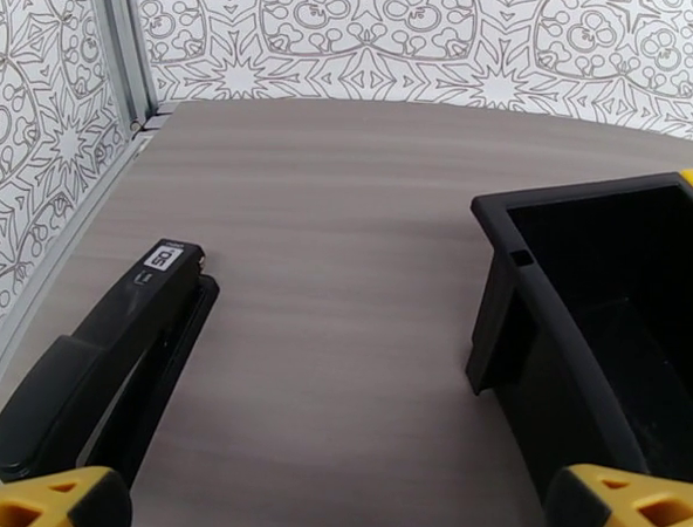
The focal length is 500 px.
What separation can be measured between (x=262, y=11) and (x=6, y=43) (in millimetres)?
226

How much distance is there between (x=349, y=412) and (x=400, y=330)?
51 millimetres

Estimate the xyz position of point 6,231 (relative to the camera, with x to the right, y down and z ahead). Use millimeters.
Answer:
(-253, -26, 300)

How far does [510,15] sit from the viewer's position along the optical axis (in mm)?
370

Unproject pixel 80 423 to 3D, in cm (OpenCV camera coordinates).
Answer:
(-9.0, 5.4, 14.2)

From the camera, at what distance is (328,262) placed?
268 mm

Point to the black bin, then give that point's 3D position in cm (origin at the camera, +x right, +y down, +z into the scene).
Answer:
(633, 362), at (14.6, 4.9, 21.3)

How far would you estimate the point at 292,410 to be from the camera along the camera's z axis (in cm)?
20.3

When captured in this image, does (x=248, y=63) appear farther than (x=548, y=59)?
Yes

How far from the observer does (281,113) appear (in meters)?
0.400

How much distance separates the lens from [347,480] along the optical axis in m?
0.180

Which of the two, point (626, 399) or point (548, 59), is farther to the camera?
point (548, 59)

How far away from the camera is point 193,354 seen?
0.733 feet

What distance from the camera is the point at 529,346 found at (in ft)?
0.544

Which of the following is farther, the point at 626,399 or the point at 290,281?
the point at 290,281

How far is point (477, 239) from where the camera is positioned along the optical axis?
0.281 m

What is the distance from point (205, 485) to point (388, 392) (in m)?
0.088

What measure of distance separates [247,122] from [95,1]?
19.6cm

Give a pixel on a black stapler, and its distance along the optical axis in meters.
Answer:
[103, 380], 0.157 meters
